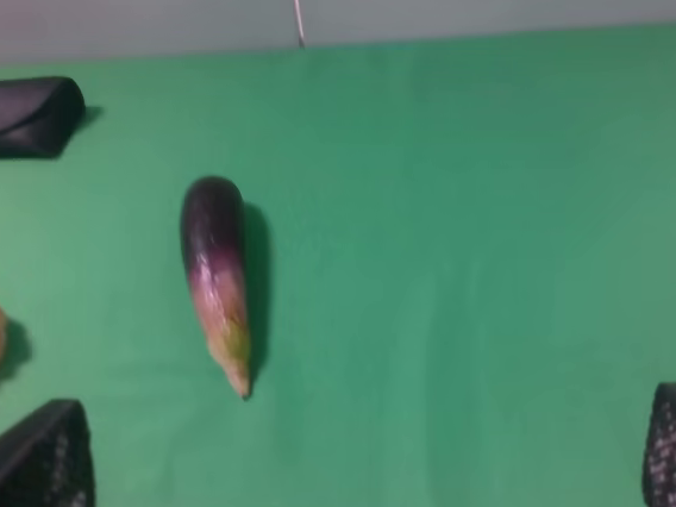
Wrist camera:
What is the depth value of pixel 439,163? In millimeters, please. 578 millimeters
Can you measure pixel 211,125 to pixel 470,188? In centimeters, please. 23.8 centimeters
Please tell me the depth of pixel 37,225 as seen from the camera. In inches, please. 21.8 inches
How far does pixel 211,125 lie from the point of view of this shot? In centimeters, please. 63.4 centimeters
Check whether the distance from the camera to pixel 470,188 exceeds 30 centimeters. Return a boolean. True
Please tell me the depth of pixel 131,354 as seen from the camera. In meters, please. 0.466 meters
